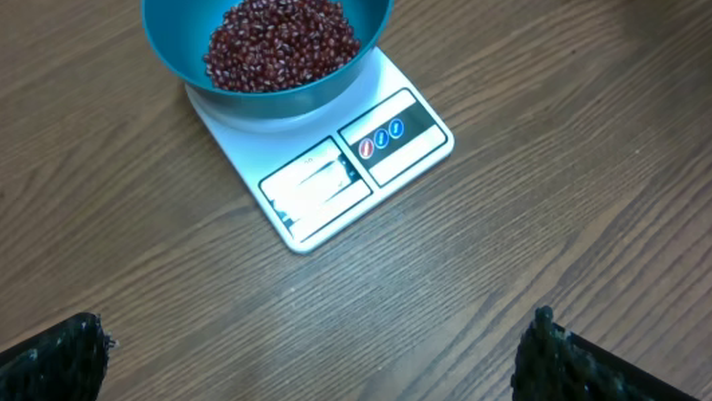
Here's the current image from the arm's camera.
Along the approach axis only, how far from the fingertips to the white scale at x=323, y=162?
23.1cm or so.
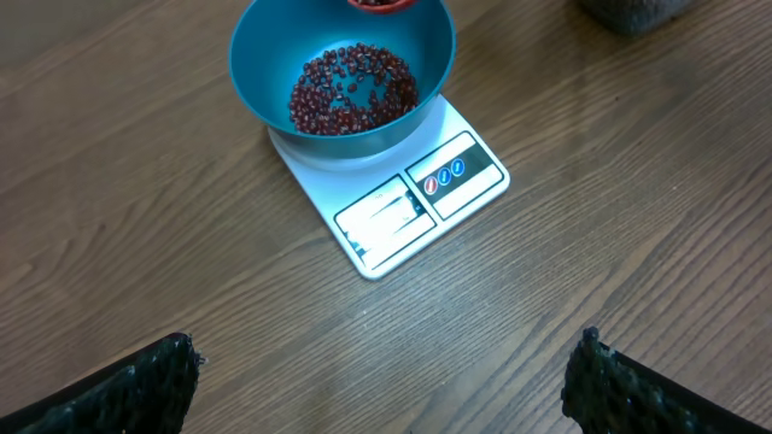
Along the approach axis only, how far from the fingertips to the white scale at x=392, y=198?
23.1cm or so.
